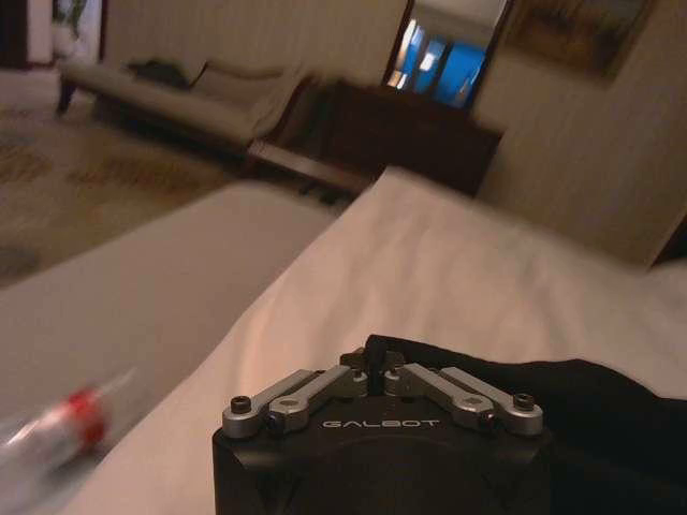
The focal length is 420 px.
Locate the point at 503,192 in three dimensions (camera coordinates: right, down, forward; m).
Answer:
(1.193, -0.523, 3.162)

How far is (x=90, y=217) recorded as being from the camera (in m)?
1.855

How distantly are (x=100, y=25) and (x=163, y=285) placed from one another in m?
3.412

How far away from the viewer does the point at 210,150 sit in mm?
3192

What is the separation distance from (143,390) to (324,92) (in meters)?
2.567

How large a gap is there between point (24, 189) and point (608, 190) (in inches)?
138.10

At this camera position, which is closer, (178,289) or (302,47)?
(178,289)

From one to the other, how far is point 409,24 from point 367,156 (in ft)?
3.158

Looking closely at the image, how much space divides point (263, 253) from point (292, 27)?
8.375ft

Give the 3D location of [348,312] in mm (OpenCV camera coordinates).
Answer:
(6, 72, 609)

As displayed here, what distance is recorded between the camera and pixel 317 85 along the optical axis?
8.276 feet

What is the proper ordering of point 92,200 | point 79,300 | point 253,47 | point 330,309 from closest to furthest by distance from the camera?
point 330,309
point 79,300
point 92,200
point 253,47

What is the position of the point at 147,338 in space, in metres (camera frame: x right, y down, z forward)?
(-0.324, 0.125, 0.698)

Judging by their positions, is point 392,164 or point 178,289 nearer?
point 178,289

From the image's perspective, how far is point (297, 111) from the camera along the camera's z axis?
8.668 feet

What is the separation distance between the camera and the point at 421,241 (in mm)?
992

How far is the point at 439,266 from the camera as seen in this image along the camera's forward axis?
2.887ft

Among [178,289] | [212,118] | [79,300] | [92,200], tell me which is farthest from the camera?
[212,118]

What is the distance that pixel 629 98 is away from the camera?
110.23 inches

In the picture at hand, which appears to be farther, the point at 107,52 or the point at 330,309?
the point at 107,52

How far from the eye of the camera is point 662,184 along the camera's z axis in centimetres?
293.7

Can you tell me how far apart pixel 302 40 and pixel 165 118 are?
3.654 feet

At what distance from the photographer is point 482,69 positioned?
2886 mm
